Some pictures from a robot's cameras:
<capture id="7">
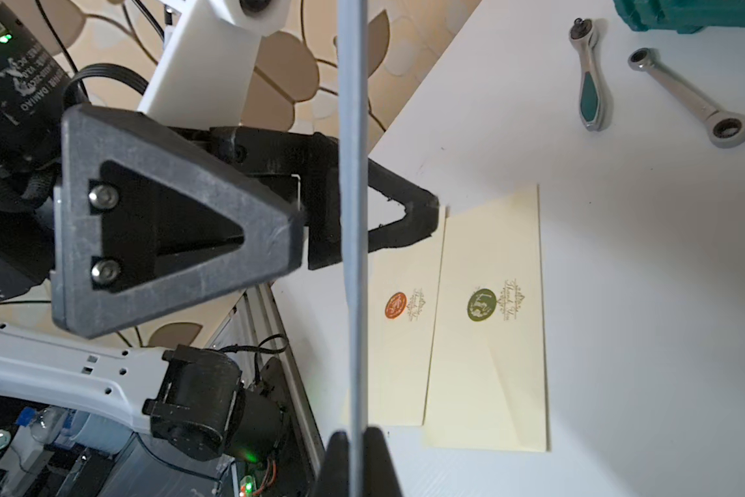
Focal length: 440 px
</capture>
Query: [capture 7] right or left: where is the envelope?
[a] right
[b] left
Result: a
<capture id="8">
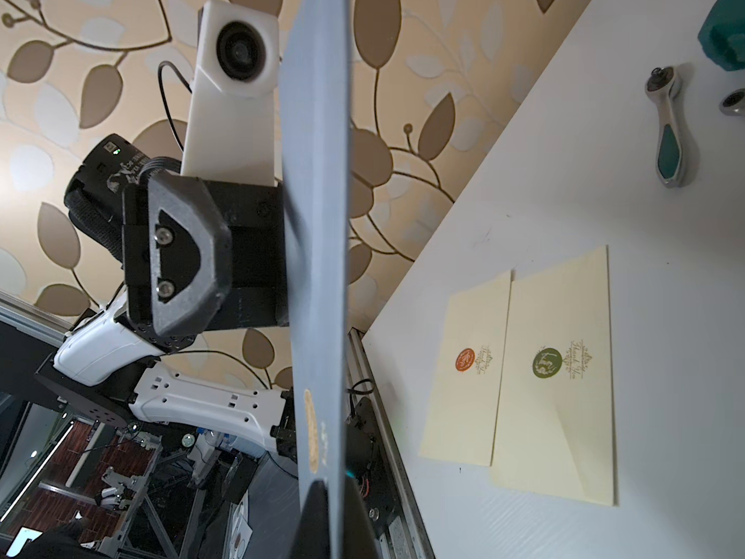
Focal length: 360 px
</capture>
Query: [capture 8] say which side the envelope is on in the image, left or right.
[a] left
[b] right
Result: b
